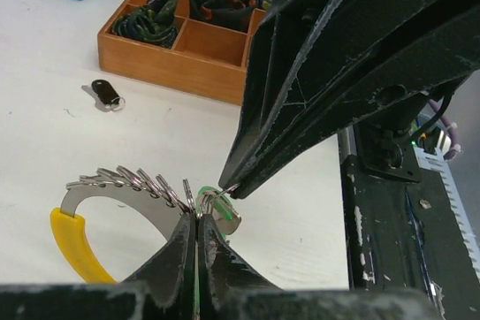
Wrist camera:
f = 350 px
**how far is the hand from the wooden tray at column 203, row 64 at the finger tips**
It's 28.6 centimeters.

